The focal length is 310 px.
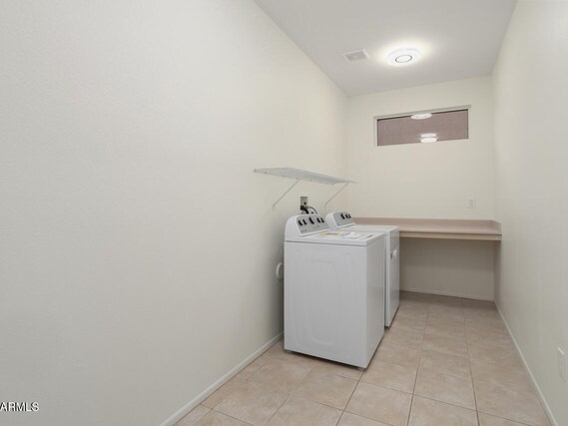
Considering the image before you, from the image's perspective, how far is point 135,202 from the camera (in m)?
1.32

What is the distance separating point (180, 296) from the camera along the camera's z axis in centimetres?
154

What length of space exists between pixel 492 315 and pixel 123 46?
3544 mm

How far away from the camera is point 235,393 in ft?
5.70

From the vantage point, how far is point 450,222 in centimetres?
350

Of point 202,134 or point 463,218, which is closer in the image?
point 202,134

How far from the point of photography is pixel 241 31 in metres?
1.99

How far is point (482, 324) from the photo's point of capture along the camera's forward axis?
272 centimetres

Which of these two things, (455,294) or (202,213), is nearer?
(202,213)

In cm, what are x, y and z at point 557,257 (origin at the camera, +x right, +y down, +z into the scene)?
(124, 20, 138)

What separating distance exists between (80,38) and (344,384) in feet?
6.87

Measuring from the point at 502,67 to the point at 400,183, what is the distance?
149 centimetres

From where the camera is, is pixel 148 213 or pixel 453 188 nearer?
pixel 148 213

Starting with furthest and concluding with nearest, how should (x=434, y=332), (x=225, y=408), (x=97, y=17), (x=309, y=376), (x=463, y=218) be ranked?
(x=463, y=218) > (x=434, y=332) > (x=309, y=376) > (x=225, y=408) > (x=97, y=17)

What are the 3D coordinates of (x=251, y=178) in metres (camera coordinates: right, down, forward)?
(-0.22, -0.24, 2.09)

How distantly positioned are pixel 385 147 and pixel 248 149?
2.35 m

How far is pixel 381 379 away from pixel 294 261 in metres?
0.90

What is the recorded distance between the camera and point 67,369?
1085mm

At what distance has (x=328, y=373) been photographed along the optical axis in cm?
196

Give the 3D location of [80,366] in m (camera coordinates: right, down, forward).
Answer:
(-0.73, 0.55, 1.12)

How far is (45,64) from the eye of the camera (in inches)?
40.4

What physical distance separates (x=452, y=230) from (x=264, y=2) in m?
2.56

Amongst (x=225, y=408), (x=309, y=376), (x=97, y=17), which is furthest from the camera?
(x=309, y=376)
